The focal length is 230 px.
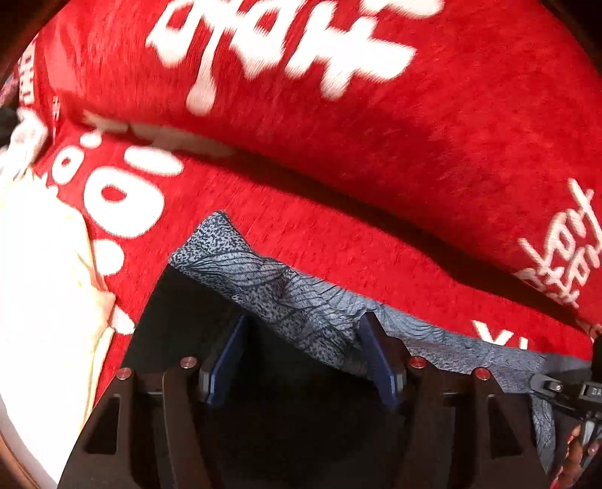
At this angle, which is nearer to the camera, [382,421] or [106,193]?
[382,421]

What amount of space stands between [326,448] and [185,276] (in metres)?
0.134

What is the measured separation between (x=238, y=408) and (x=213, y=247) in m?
0.096

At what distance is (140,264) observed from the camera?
0.478 ft

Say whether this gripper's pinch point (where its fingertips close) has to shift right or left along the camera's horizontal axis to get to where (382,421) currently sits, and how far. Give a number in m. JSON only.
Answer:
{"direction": "right", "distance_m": 0.048}

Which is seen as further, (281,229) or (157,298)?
(281,229)

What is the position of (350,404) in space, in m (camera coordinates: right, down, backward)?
(0.028, 0.087, -0.112)

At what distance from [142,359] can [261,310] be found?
3.23 inches

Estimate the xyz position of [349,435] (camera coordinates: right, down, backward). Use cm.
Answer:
(2.8, 10.4, -10.2)

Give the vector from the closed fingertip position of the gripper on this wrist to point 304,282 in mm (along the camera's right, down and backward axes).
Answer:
(2, -18, -10)

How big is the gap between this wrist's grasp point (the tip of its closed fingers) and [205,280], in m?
0.061

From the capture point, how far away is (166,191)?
17.6 centimetres

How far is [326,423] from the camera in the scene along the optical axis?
0.106m

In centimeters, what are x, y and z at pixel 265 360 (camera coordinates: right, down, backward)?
(-2.0, 5.8, -11.7)

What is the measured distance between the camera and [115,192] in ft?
0.550

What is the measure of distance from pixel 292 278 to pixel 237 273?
0.109 feet

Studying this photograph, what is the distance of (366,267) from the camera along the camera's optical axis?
0.569 ft

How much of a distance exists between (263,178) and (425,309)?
0.177m

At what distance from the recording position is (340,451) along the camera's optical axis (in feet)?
0.318

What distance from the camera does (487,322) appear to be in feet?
0.566

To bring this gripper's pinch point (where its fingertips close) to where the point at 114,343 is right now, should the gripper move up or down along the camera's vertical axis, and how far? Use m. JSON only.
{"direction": "down", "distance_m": 0.029}

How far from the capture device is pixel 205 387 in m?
0.063

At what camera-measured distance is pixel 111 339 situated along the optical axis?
0.382 ft

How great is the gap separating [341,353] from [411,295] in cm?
8.5
